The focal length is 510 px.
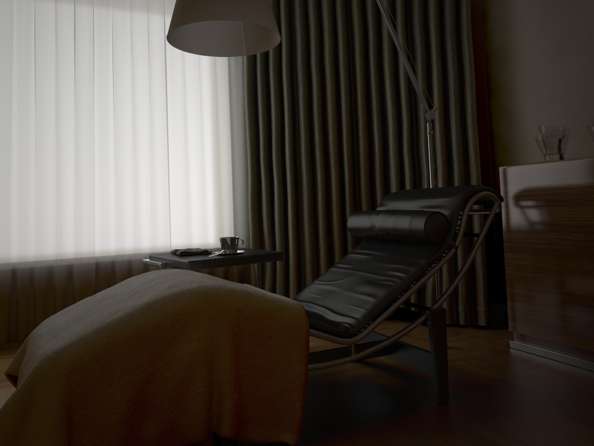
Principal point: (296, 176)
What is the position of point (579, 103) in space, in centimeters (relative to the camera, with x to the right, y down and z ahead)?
(147, -38, 266)

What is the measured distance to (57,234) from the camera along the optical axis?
2998 mm

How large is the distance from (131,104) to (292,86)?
105 centimetres

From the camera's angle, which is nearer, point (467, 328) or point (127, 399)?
point (127, 399)

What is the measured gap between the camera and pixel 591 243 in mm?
2144

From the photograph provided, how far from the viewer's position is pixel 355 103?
11.0 ft

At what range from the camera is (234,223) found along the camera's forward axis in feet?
11.4

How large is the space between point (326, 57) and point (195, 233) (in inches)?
56.9

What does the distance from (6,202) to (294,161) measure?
1713 mm

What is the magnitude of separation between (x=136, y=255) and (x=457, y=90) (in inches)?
86.9

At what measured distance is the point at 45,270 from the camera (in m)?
2.99

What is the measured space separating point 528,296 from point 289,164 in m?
1.60

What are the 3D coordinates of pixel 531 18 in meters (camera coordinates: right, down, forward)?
(1.33, -0.90, 2.92)

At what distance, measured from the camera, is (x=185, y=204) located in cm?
336

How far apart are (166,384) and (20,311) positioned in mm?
1903

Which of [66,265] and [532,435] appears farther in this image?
[66,265]

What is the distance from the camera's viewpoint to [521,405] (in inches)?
71.9

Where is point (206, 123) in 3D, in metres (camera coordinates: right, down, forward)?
(-0.61, -0.36, 3.48)

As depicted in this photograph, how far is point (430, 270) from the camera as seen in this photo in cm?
193

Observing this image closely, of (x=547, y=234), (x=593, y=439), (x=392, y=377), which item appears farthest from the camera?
(x=547, y=234)

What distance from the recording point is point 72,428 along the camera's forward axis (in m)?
1.34

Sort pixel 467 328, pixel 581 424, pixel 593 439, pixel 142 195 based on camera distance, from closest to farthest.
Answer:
1. pixel 593 439
2. pixel 581 424
3. pixel 467 328
4. pixel 142 195

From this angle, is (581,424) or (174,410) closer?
(174,410)
